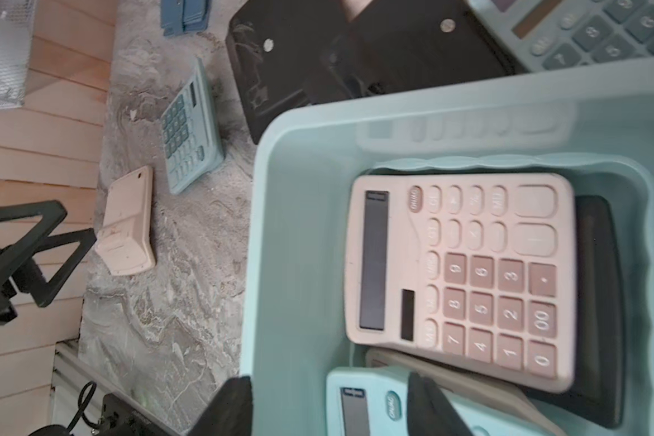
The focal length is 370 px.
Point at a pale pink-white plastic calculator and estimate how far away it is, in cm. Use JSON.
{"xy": [459, 291], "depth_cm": 24.8}
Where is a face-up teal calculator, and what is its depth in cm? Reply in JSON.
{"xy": [187, 121], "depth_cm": 49.9}
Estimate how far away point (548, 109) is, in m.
0.155
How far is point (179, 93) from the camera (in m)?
0.517
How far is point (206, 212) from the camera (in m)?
0.492
